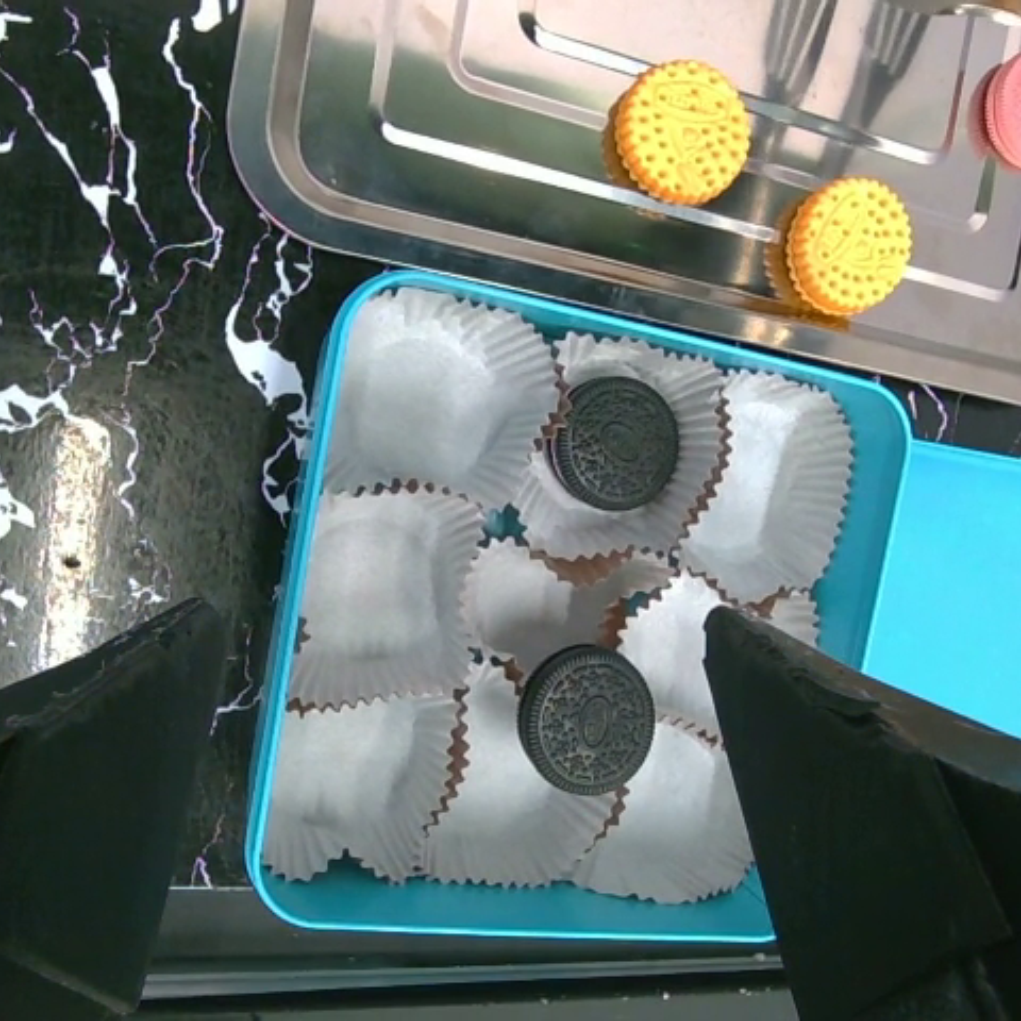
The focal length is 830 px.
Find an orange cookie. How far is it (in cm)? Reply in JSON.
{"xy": [681, 126], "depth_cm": 28.0}
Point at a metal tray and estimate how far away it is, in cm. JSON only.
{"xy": [417, 132], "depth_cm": 27.0}
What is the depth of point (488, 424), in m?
0.278
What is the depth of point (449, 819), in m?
0.265
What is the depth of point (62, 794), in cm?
8.9
